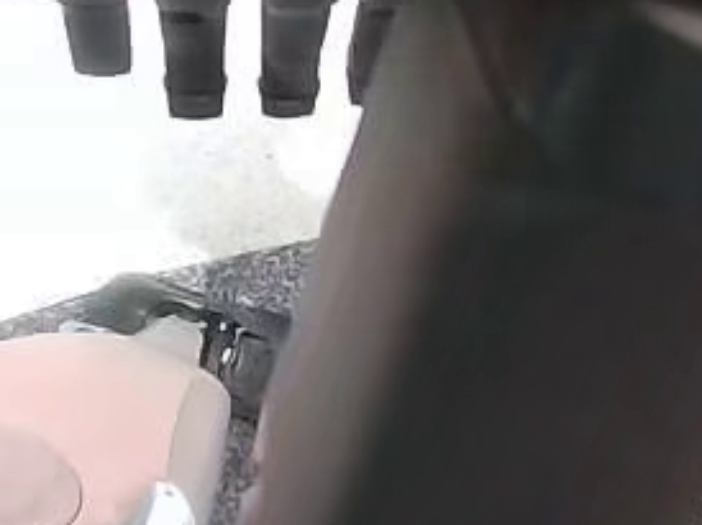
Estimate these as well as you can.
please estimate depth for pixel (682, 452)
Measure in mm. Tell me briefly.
Pixel (682, 452) lies at roughly 70 mm from the camera.
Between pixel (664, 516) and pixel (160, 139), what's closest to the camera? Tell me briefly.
Weighing pixel (664, 516) against pixel (160, 139) for camera distance, the nearer is pixel (664, 516).
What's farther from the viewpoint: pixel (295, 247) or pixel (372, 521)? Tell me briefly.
Of pixel (295, 247) and pixel (372, 521), the more remote from the camera is pixel (295, 247).
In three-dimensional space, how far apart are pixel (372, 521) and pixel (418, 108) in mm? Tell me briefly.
Pixel (418, 108) lies at a distance from pixel (372, 521) of about 39 mm.
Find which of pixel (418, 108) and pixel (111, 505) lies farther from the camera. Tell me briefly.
Of pixel (418, 108) and pixel (111, 505), the one with the larger depth is pixel (111, 505).
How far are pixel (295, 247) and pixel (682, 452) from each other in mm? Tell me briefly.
Straight-line distance, pixel (295, 247) to pixel (682, 452): 454 mm.
